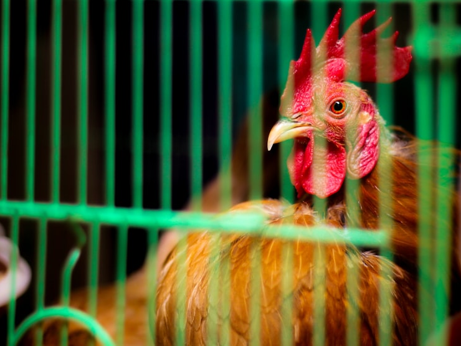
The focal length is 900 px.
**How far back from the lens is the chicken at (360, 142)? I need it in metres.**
0.543 metres

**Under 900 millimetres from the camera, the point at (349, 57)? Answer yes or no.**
yes

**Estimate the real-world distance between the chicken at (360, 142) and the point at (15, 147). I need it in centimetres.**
33.4 centimetres

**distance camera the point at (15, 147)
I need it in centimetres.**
74.1 centimetres

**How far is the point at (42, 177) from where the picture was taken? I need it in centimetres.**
76.4 centimetres

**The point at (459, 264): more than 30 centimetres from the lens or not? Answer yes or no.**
yes

